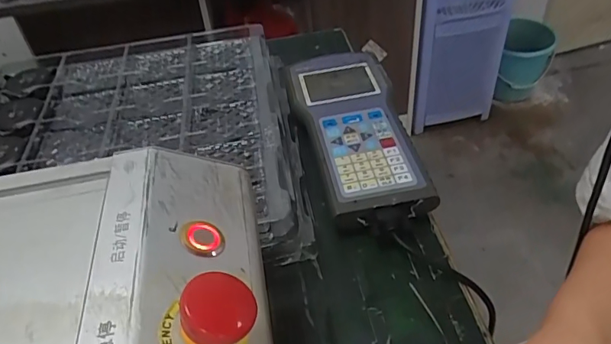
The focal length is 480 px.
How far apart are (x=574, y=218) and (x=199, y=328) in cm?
135.7

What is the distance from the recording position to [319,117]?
18.34 inches

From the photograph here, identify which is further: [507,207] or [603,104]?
[603,104]

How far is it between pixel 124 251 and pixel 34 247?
1.83 inches

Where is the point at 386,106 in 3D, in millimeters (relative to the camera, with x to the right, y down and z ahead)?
(80, -65, 474)

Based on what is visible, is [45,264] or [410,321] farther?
[410,321]

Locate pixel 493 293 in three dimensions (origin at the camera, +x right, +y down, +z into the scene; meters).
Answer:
(0.459, 0.297, 1.167)

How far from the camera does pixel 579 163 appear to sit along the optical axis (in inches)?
56.53

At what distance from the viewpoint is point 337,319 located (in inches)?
13.44

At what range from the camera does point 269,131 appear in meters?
0.403

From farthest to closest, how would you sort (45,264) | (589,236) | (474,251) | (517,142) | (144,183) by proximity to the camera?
(517,142) > (474,251) > (589,236) > (144,183) > (45,264)

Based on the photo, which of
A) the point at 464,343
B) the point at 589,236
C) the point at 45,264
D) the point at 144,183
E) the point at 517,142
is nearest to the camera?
the point at 45,264

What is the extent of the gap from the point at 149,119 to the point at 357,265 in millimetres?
244

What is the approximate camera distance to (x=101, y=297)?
195 millimetres

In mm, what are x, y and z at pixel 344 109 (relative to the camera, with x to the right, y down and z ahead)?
(39, -61, 472)

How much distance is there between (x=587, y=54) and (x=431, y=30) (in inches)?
33.01

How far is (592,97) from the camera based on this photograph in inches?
65.36

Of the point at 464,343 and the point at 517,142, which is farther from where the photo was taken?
the point at 517,142

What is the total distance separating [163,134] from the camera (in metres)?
0.449

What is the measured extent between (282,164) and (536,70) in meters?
1.543

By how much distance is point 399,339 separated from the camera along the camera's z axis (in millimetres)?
325

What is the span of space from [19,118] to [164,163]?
308 mm

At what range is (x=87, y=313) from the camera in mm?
191
